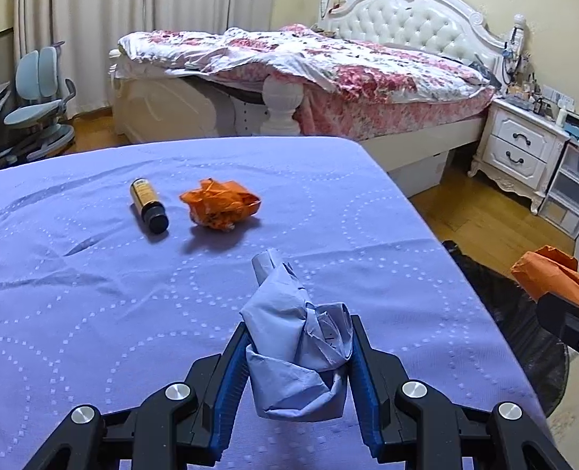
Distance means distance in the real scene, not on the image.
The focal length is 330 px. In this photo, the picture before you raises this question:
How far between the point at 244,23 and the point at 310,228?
129.73 inches

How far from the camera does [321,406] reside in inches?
3.64

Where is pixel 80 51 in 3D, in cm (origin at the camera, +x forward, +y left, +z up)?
(193.2, 170.3, 151.9)

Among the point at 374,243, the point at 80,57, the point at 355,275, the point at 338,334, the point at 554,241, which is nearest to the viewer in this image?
the point at 338,334

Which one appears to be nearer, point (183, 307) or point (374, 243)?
point (183, 307)

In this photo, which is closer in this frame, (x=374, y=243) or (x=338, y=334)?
(x=338, y=334)

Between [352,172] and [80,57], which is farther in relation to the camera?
[80,57]

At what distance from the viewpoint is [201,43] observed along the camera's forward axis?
1.205 metres

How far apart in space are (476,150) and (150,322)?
7.273 ft

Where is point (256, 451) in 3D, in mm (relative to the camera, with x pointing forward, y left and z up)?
(133, 17, -105)

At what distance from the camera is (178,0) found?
2.204 metres

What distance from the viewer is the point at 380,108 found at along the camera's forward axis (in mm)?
950

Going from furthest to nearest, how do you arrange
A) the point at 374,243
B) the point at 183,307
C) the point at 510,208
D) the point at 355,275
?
1. the point at 510,208
2. the point at 374,243
3. the point at 355,275
4. the point at 183,307

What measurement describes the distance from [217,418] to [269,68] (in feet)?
2.207

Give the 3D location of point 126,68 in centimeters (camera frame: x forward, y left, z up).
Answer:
(147.3, 90.7, 93.2)

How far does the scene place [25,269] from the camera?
0.697 ft

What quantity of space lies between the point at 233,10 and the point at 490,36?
229.8cm

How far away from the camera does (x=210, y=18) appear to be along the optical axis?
2512 millimetres

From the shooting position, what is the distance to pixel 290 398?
9.3cm

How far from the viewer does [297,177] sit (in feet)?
1.153

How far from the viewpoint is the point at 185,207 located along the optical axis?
0.298 meters

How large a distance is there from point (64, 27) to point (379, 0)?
2.572 m

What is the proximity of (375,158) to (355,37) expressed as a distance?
2.030 m
